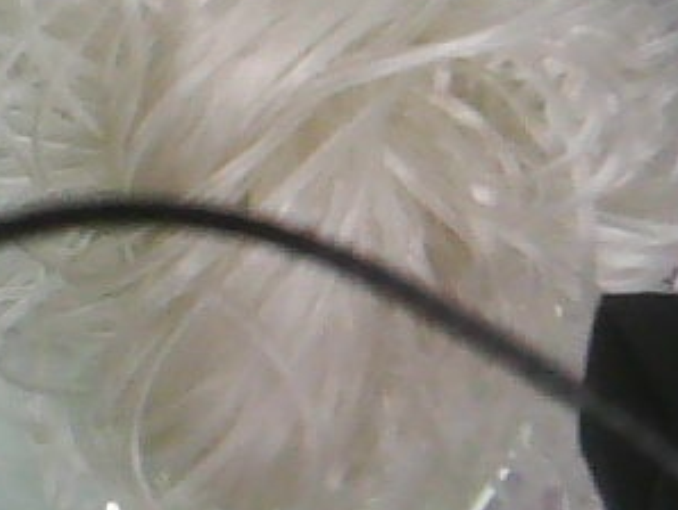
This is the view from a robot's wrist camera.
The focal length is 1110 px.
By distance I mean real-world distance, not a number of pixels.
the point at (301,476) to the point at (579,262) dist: 2 inches
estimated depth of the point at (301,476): 6 inches
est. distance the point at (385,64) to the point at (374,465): 2 inches
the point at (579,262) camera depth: 6 inches
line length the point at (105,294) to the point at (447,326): 2 inches
